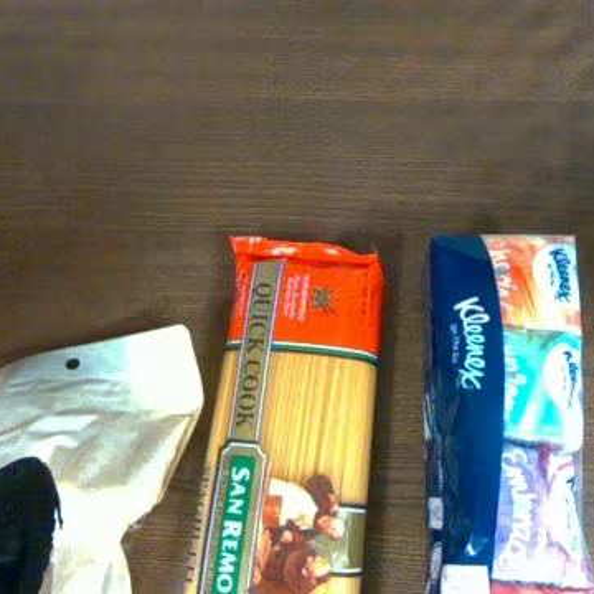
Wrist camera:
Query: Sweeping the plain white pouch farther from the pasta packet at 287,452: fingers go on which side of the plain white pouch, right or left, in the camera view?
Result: right
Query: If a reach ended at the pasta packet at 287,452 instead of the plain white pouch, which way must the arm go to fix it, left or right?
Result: left
